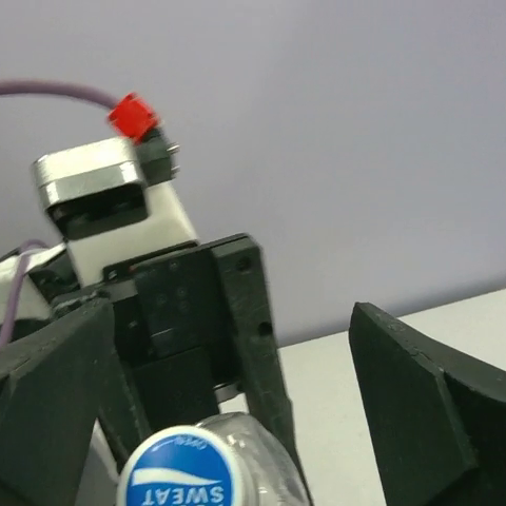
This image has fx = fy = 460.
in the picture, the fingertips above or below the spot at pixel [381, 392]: above
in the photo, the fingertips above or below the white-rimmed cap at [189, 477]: above
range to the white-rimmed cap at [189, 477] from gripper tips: 2.3 inches
